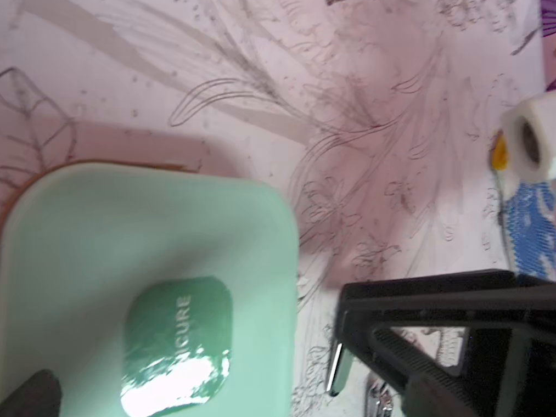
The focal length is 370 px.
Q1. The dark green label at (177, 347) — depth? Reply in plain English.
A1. From the lens, the dark green label at (177, 347) is about 12.0 centimeters away.

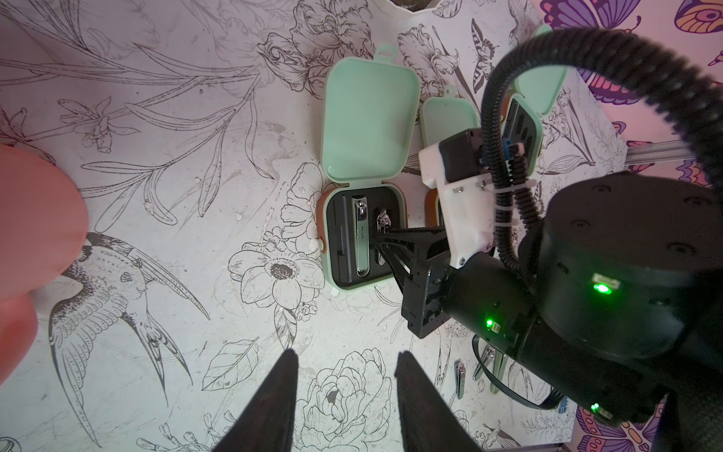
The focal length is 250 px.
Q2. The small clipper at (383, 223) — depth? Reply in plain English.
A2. From the lens, the small clipper at (383, 223) is about 30.0 centimeters away.

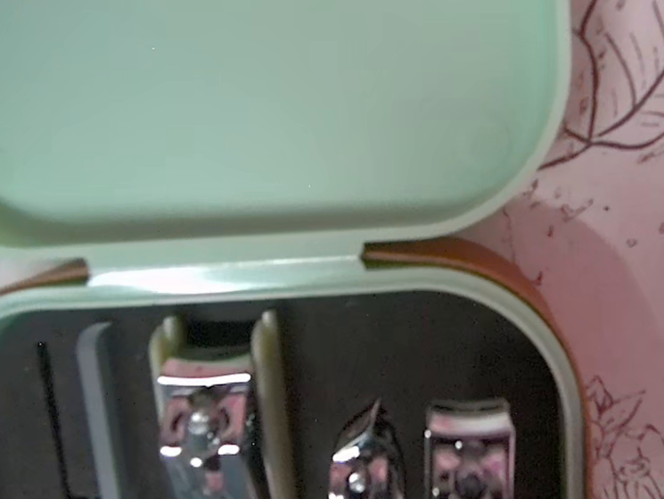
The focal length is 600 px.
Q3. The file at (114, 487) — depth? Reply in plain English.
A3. From the lens, the file at (114, 487) is about 11.4 centimeters away.

